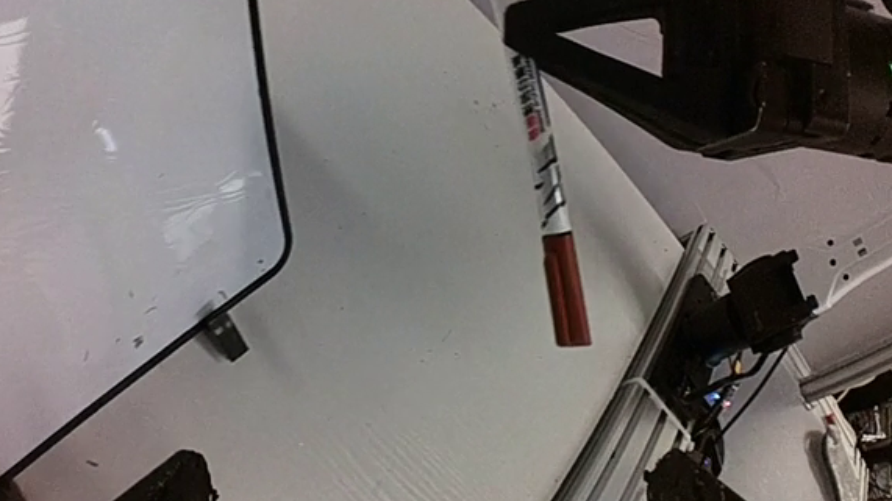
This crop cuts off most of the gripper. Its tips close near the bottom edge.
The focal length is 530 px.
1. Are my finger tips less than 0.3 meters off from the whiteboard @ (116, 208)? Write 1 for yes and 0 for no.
1
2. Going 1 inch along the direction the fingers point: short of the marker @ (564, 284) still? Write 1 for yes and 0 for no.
1
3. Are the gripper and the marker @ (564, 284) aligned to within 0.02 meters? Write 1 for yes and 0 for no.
0
